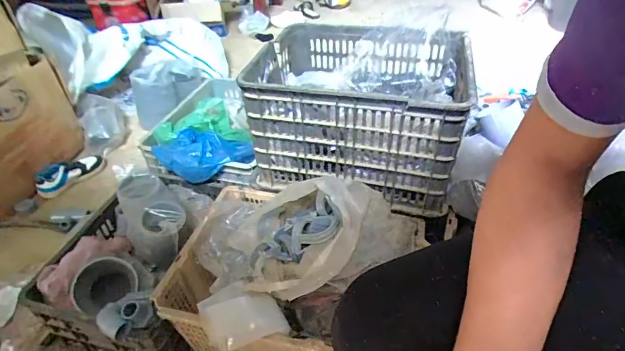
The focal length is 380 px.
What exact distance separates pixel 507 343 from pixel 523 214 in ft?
0.35

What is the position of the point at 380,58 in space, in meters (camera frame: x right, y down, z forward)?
(0.168, -0.287, 0.929)

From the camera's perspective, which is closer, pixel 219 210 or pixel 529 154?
pixel 529 154

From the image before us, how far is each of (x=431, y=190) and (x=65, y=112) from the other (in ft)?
4.37

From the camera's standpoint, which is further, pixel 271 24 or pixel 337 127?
pixel 271 24

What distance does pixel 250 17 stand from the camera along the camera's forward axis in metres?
2.64

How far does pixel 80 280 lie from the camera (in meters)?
0.77

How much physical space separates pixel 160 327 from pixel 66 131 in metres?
0.98

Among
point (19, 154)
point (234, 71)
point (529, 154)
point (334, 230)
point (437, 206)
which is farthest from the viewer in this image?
point (234, 71)

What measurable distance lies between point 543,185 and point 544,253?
0.06 metres

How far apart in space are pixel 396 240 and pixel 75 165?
116.4 centimetres

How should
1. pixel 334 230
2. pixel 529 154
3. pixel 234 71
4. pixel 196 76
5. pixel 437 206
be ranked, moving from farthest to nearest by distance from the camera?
pixel 234 71, pixel 196 76, pixel 437 206, pixel 334 230, pixel 529 154

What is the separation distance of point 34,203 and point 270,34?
185.5 cm

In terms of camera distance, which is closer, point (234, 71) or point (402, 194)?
point (402, 194)

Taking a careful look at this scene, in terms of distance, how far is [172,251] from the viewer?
0.90 metres

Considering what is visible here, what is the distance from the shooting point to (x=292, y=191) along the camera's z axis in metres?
0.67

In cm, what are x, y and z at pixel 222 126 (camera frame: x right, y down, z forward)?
(-29.1, -15.9, 122.1)

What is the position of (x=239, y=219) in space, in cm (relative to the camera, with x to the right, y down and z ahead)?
(-16.7, 10.2, 86.7)

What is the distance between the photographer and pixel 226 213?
85.7 cm

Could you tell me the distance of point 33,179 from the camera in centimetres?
126.9

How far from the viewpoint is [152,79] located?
149.8cm

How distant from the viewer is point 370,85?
0.86m

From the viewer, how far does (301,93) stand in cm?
70.4
